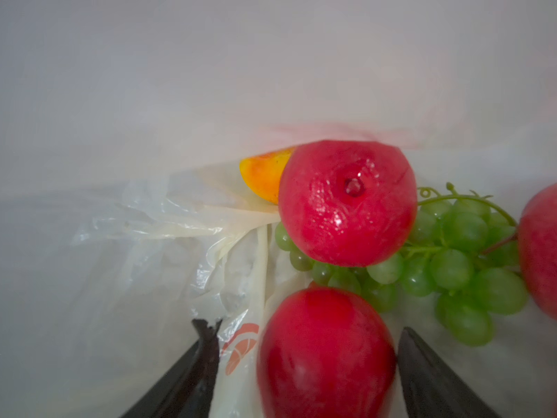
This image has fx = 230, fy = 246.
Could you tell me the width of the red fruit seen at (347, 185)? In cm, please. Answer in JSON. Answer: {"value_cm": 5.1}
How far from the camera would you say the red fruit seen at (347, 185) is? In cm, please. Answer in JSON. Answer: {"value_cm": 7.9}
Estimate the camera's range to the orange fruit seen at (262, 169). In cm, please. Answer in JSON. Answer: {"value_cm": 14.8}
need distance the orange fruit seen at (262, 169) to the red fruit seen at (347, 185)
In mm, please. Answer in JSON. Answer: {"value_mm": 83}
